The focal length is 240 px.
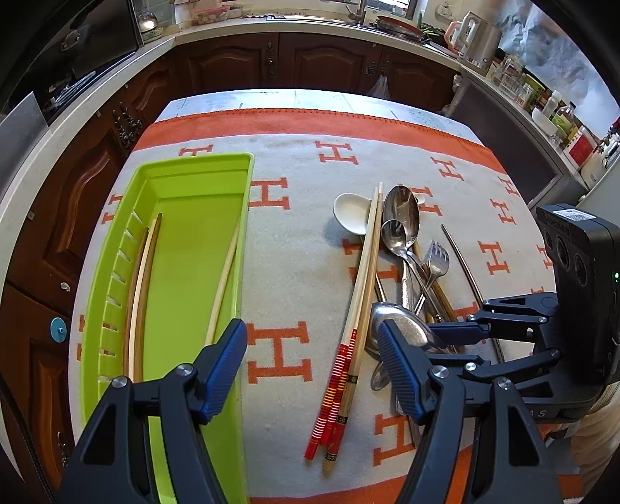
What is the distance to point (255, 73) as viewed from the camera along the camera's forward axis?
24.39 inches

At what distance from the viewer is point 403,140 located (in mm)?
308

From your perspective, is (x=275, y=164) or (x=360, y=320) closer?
(x=360, y=320)

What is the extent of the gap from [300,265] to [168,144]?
0.253 meters

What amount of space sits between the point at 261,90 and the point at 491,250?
0.457 meters

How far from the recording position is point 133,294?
160 millimetres

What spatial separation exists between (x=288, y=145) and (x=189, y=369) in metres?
0.268

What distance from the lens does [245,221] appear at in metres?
0.157

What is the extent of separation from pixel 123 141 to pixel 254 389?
55.0 centimetres

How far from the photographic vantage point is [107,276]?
135 millimetres

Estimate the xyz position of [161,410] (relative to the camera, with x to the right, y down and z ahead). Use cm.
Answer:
(-4.5, 4.5, 5.2)

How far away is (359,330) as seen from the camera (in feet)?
0.552

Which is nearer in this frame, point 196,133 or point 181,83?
point 196,133

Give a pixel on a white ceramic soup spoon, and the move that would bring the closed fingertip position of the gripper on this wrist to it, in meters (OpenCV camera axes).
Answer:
(351, 211), offset (0.039, -0.081, 0.080)

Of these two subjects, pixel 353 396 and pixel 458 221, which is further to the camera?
pixel 458 221

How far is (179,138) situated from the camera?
0.261 metres

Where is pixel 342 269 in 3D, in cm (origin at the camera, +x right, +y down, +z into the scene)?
(2.9, 0.6, 20.0)

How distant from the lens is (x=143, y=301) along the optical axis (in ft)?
0.524

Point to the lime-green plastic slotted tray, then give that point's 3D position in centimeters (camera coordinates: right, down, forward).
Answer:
(174, 170), at (-12.6, -8.7, 18.7)
